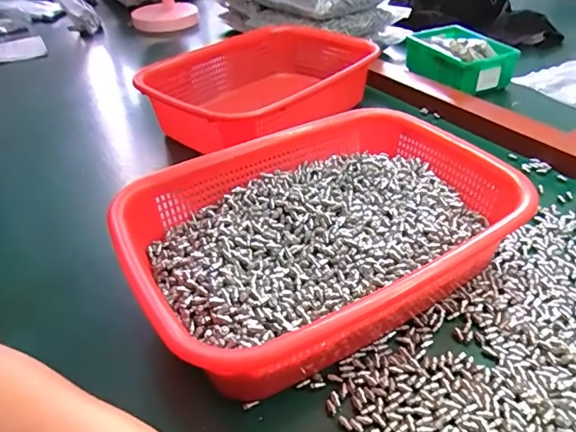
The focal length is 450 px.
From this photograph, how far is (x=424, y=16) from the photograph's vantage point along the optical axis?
2.770 ft

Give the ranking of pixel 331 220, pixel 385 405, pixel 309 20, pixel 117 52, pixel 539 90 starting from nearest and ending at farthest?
pixel 385 405
pixel 331 220
pixel 539 90
pixel 309 20
pixel 117 52

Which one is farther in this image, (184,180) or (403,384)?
(184,180)

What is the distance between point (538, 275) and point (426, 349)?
12.3 cm

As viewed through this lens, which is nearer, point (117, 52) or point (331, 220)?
point (331, 220)

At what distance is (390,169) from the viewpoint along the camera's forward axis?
411mm

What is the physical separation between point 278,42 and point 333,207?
0.426m

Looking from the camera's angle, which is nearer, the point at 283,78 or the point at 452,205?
the point at 452,205

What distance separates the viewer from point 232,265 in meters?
0.323

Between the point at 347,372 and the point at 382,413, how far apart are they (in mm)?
34

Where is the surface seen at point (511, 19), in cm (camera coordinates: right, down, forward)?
(39.7, -34.9, 78.7)

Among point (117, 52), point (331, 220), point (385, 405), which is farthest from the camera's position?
point (117, 52)

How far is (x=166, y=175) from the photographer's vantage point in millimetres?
371

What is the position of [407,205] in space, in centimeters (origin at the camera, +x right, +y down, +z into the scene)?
(9.8, -0.8, 36.8)

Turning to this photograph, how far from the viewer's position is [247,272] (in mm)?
323

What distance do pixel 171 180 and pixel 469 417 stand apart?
27.5 cm

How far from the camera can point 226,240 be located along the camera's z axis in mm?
341

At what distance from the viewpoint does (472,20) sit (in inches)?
35.45

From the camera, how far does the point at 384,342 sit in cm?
31.4

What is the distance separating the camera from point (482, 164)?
15.81 inches

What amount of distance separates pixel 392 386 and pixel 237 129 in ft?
0.987

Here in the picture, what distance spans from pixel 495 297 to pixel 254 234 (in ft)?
0.622

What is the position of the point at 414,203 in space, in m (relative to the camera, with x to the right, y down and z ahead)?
(0.104, -0.010, 0.369)
